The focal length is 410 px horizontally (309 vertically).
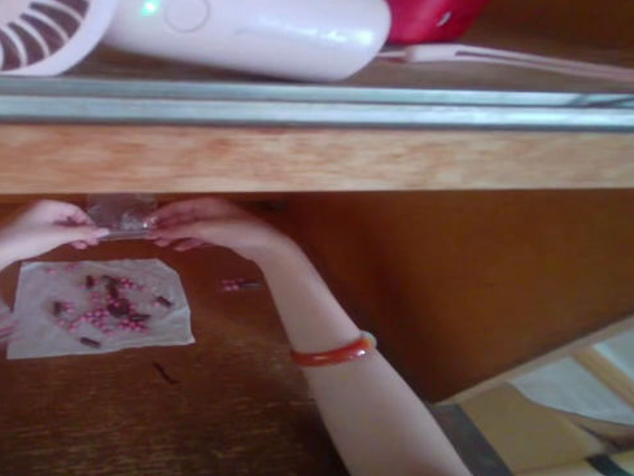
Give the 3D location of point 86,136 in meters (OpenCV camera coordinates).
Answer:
(-0.047, -0.029, 0.077)

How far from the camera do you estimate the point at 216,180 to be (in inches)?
4.03

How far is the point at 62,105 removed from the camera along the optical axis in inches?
2.79

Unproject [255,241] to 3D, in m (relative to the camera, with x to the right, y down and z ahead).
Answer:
(-0.049, 0.004, 0.352)

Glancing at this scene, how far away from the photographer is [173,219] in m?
0.397

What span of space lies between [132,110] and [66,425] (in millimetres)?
347

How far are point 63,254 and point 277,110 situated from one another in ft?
1.389

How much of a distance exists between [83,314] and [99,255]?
0.104 m

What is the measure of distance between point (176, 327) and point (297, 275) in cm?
14.5

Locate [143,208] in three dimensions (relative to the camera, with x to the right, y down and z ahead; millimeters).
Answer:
(-160, -36, 377)

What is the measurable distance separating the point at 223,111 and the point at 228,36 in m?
0.027

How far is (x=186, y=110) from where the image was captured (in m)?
0.086

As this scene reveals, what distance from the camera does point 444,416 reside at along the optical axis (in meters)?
0.433

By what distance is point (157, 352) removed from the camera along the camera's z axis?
1.207ft

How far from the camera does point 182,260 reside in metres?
0.471

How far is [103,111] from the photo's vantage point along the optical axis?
7.6cm

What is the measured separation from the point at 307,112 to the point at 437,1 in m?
0.140

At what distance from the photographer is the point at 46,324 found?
0.340 metres
